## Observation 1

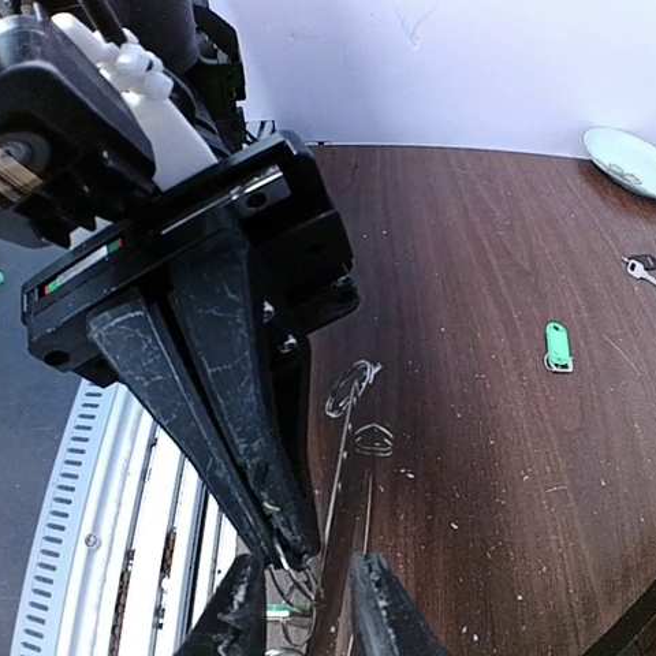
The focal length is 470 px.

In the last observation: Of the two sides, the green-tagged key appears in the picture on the right.
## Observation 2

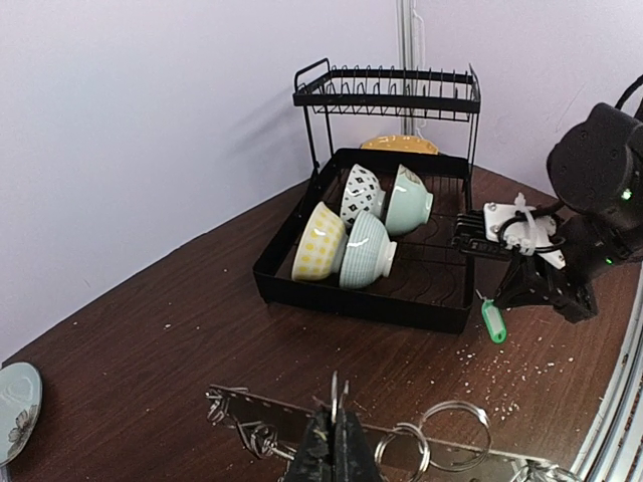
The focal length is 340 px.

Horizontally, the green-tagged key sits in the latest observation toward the right.
